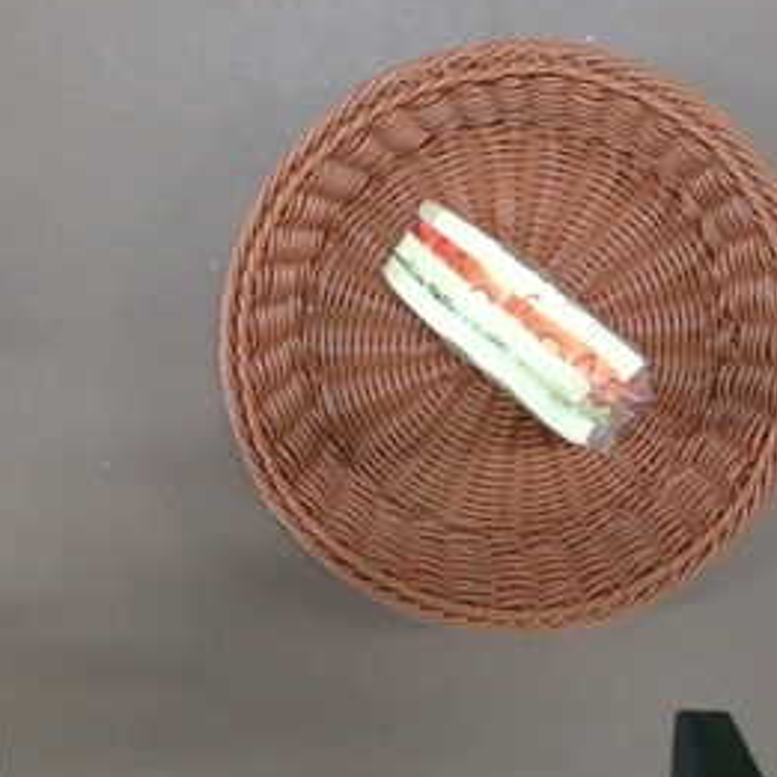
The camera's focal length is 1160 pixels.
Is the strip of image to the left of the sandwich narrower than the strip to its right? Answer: no
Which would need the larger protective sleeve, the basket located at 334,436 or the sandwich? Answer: the basket
